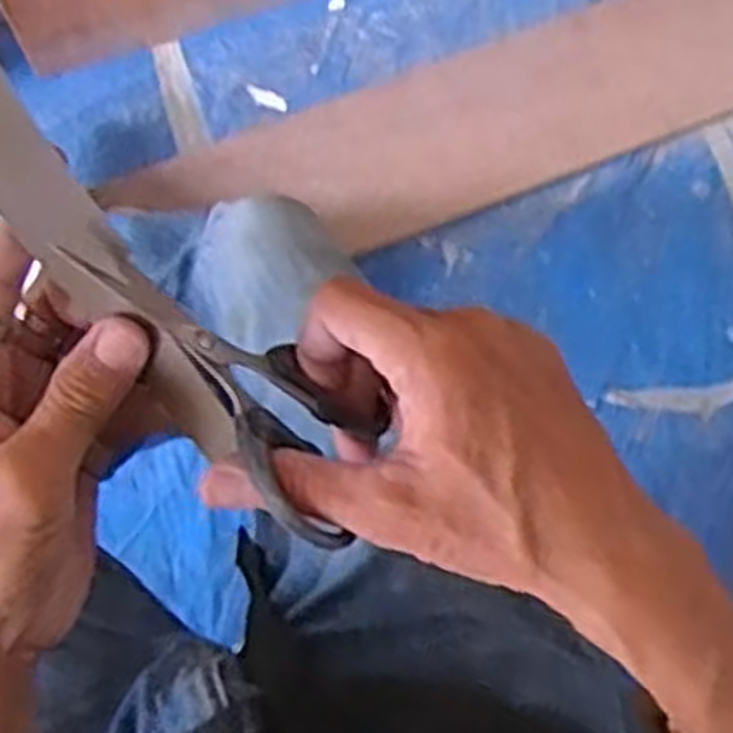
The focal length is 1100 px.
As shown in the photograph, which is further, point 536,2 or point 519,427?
point 536,2

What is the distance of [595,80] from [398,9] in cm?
24.5

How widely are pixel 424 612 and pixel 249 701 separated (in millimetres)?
97

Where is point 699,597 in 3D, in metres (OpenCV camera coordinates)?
(0.102, 0.069, 0.344)

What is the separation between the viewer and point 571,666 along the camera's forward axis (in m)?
0.551

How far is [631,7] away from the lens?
1.253 metres

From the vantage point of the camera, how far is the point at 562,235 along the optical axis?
1.176m

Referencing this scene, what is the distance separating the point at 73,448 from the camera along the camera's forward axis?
13.92 inches

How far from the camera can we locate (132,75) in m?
1.228

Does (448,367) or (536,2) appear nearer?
(448,367)

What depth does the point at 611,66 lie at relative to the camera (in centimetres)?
121.8

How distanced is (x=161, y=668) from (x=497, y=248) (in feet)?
2.409

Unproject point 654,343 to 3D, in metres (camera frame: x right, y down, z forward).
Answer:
(0.301, -0.027, 1.150)

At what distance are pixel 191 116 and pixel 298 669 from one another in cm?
82.5

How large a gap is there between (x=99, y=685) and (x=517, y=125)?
84.0cm

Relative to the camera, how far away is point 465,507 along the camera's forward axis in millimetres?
339

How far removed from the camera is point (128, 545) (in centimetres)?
110.7

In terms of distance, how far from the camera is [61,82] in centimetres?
122.1

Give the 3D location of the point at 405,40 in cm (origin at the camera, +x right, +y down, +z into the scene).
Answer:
(4.5, -37.9, 124.1)

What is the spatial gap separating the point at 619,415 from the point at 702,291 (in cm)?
16.9
